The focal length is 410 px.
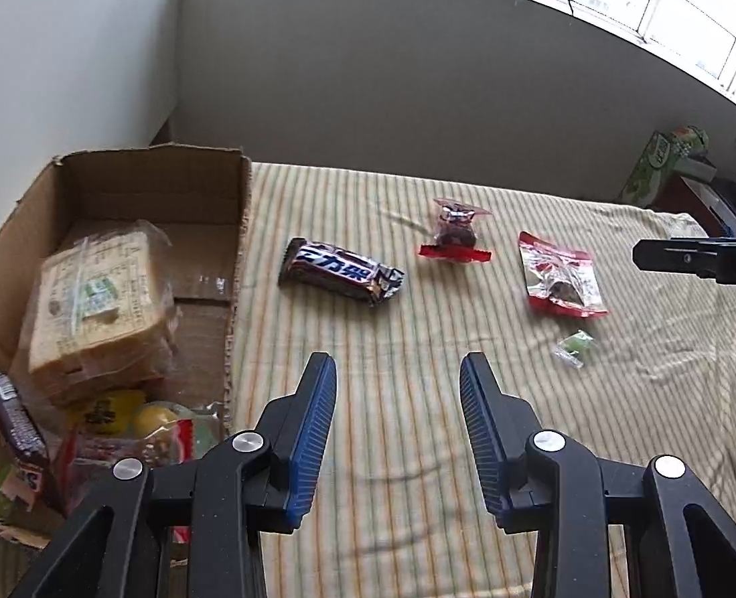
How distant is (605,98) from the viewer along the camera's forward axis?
0.744m

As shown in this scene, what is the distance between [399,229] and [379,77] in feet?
1.679

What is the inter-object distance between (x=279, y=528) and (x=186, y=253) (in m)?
0.250

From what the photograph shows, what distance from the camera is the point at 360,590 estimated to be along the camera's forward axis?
163 mm

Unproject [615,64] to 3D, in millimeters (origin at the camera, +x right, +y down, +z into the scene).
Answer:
(541, -506, 677)

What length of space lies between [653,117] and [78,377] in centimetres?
115.8

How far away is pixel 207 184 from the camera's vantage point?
0.284 meters

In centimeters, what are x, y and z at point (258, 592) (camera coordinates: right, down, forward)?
(-1.8, 4.6, 5.0)

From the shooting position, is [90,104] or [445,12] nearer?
[90,104]

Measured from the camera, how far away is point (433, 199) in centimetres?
37.8

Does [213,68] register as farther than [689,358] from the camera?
Yes

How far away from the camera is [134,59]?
0.455 m

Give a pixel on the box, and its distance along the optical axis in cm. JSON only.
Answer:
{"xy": [92, 188], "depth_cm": 26.6}

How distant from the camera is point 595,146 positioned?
84.5cm

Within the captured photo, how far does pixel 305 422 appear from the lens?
92 mm

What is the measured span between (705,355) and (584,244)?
0.176 m

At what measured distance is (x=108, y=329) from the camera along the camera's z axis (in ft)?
0.562

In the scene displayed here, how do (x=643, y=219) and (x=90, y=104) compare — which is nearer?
(x=90, y=104)
